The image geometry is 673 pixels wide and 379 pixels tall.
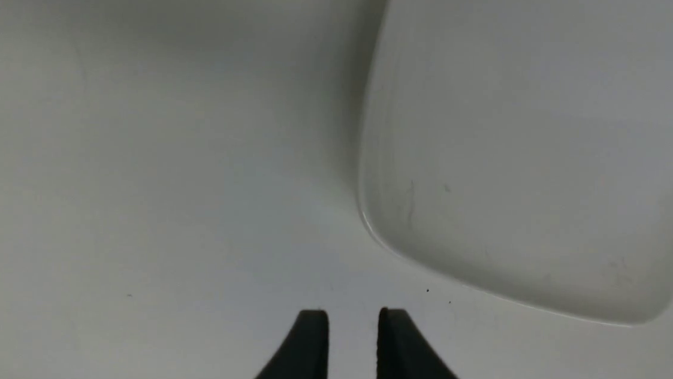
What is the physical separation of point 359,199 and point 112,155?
97 millimetres

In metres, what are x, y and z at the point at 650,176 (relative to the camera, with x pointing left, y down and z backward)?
(-0.178, -0.008, -0.310)

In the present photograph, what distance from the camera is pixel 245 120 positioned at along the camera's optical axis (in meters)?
0.202

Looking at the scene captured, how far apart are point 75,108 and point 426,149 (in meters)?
0.139

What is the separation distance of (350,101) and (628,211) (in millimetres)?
187

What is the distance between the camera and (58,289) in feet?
0.596

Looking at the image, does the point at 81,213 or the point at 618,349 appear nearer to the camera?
the point at 81,213

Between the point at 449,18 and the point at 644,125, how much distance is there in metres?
0.144

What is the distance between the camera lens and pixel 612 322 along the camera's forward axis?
323mm

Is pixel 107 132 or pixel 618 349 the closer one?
pixel 107 132

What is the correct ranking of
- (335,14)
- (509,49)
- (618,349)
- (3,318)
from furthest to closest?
1. (618,349)
2. (509,49)
3. (335,14)
4. (3,318)

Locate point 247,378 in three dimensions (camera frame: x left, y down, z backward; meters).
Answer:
(0.036, 0.077, -0.219)

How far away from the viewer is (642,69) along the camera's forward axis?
29.3 centimetres

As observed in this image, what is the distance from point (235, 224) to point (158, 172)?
0.035m

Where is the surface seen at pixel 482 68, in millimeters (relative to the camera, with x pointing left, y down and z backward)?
(-65, -54, -245)

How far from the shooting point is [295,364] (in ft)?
0.292

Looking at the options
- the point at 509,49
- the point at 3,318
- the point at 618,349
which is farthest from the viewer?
the point at 618,349

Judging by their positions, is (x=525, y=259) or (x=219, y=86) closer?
(x=219, y=86)

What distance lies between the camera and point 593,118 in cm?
28.2

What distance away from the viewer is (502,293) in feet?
0.901

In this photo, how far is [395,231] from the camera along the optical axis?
23.8cm

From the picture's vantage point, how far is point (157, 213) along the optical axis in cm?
19.3
